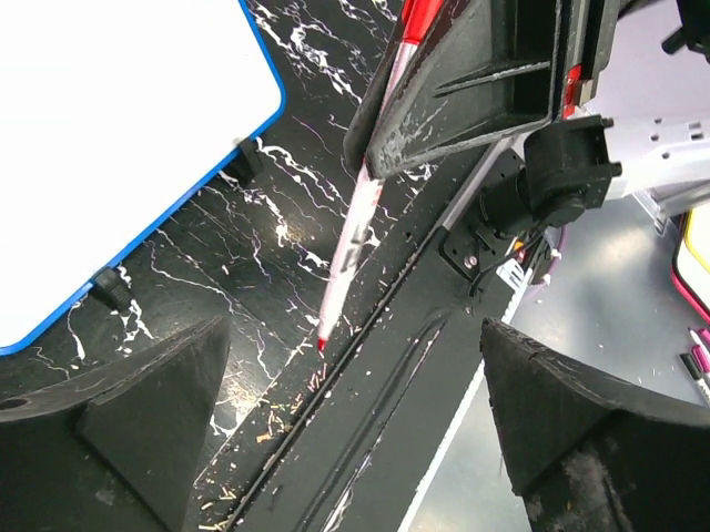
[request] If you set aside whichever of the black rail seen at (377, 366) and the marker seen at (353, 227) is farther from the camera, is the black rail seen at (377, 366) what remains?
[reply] No
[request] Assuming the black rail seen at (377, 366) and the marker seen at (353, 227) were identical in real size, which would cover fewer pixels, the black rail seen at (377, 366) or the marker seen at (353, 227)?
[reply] The black rail
